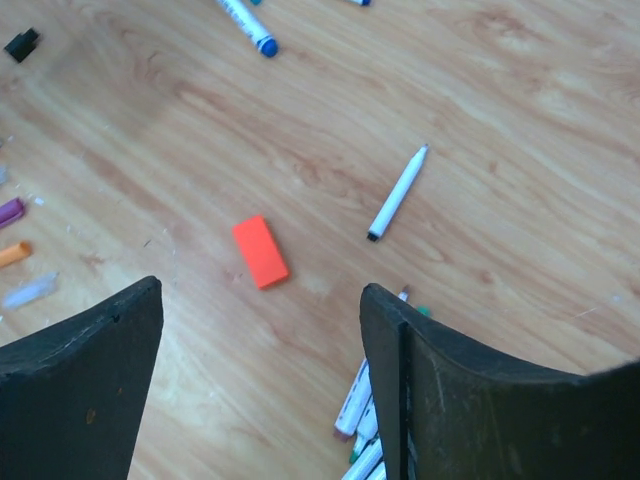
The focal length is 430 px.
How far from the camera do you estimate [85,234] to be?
0.326 metres

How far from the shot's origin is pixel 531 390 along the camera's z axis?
0.173ft

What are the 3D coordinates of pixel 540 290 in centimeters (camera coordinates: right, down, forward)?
(15.0, 3.4, 30.9)

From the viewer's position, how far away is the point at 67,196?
1.097ft

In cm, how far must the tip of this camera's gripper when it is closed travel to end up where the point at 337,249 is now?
17.4

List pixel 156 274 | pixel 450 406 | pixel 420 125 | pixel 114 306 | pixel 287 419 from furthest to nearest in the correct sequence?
pixel 420 125 → pixel 156 274 → pixel 287 419 → pixel 114 306 → pixel 450 406

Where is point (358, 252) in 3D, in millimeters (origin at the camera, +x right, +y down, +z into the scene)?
(27, 9, 318)

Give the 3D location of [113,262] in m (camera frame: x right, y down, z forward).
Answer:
(-0.161, 0.017, 0.320)

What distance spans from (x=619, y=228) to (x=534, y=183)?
0.205ft

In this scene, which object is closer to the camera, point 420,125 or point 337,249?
point 337,249

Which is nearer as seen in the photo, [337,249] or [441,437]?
[441,437]

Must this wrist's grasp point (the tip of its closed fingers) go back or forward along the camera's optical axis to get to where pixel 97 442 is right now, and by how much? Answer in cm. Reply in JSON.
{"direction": "back", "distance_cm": 5.7}

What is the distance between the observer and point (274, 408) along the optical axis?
293mm

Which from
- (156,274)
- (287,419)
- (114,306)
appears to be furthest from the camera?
(156,274)

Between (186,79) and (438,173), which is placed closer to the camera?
(438,173)

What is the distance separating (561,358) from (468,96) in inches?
7.89

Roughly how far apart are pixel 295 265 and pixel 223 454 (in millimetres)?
139

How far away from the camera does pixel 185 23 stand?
371mm

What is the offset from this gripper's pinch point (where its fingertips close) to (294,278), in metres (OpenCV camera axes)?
(0.001, 0.011, 0.166)

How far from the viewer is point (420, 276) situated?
1.026ft

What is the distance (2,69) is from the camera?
14.43 inches

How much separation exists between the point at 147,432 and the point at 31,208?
20.5 centimetres

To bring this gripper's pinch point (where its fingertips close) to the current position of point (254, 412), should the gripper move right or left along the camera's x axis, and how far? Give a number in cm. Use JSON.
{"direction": "left", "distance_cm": 2.5}

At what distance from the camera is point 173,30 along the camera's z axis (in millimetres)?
369

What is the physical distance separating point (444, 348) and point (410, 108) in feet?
0.944

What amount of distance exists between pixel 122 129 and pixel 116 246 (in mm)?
102

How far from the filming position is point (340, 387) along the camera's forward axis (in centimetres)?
29.6
